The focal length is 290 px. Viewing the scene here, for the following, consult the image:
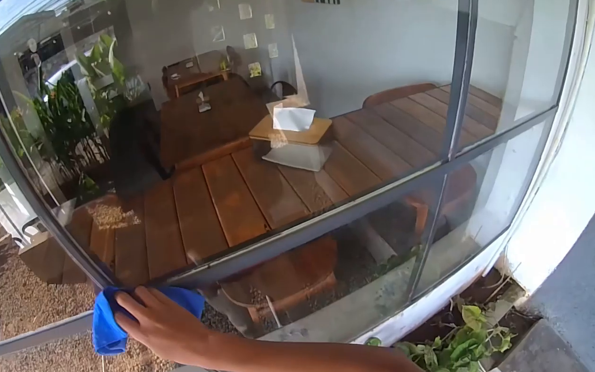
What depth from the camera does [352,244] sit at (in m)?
1.83

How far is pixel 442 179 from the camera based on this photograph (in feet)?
1.71

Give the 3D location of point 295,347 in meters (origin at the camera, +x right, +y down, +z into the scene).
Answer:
(-0.005, 0.192, 0.308)

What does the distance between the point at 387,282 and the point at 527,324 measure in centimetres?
108.9

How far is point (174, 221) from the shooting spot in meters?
0.69

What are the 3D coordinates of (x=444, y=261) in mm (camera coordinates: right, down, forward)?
(724, 374, 1265)

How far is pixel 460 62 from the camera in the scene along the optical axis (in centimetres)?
38.1

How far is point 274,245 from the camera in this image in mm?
418

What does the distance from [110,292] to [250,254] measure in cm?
21.0

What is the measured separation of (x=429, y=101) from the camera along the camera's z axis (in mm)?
998

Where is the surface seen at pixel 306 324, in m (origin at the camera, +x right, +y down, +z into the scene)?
(0.027, 0.492, 0.946)

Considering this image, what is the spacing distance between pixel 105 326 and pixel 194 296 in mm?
142

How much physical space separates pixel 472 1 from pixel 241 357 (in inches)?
22.73

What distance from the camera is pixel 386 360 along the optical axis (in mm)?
294

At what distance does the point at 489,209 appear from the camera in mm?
1089

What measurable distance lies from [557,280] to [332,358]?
1.35 m

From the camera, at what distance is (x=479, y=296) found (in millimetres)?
1215
